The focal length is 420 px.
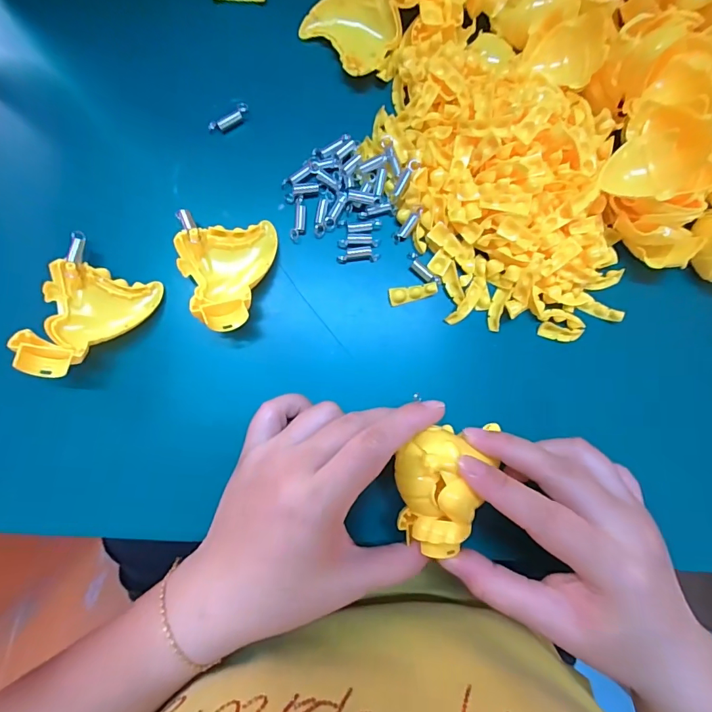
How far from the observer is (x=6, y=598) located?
0.449m

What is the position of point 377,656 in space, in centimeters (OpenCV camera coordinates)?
(1.1, 15.3, 21.5)

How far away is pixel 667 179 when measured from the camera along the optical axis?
0.809 feet

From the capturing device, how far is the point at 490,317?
10.71 inches

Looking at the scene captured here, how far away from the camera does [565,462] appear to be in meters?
0.214

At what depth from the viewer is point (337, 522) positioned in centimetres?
20.7

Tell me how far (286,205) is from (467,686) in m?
0.281

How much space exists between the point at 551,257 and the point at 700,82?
127 millimetres

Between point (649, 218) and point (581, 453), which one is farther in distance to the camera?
point (649, 218)

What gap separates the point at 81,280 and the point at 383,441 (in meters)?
0.200

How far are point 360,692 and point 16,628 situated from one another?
1.595ft

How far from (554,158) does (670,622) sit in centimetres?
24.7

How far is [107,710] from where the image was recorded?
218mm

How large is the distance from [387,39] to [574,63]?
11.8 cm

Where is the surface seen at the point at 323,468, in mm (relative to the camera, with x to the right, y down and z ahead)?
(-16, 56, 208)

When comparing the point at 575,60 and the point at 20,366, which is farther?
the point at 575,60

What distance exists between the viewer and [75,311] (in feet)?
0.820

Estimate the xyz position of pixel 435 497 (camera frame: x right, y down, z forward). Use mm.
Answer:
(41, 73, 217)

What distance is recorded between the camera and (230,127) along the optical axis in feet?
0.875

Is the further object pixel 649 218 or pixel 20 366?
pixel 649 218

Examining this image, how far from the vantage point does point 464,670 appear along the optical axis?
0.211 meters
